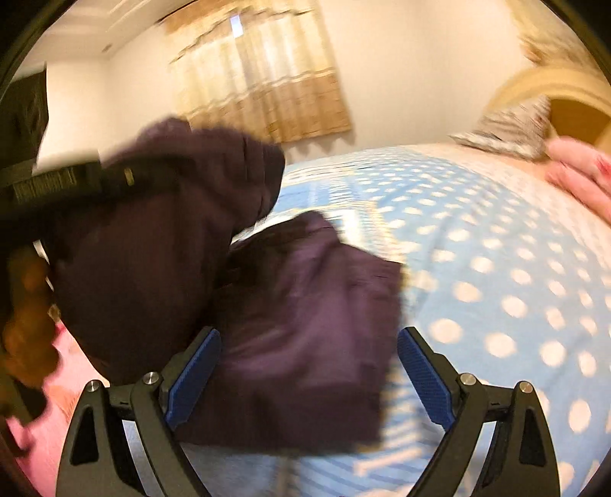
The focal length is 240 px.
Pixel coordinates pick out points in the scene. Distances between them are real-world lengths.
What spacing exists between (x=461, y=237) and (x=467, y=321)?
163 millimetres

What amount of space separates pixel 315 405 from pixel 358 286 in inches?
4.34

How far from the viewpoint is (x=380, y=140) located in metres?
1.77

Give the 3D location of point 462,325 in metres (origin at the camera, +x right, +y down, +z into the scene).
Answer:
(0.144, 0.058, 0.181)

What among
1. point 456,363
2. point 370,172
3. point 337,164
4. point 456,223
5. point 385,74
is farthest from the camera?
point 385,74

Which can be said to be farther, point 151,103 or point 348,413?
point 151,103

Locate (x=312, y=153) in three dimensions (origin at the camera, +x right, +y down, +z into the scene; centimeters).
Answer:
(3.4, -93.6, 187.6)

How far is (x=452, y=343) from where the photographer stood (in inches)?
6.70

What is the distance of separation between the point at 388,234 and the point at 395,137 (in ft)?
6.05

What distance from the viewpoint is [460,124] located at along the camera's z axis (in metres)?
1.45

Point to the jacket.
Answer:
(298, 306)

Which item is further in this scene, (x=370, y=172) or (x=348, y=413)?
(x=370, y=172)

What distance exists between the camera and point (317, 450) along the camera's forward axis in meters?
0.12

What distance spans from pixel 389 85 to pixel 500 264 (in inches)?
78.45

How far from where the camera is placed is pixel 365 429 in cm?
11.9

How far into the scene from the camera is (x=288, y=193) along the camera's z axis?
2.249ft

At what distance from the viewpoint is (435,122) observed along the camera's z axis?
5.242ft

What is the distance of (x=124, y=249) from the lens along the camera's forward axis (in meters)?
0.10
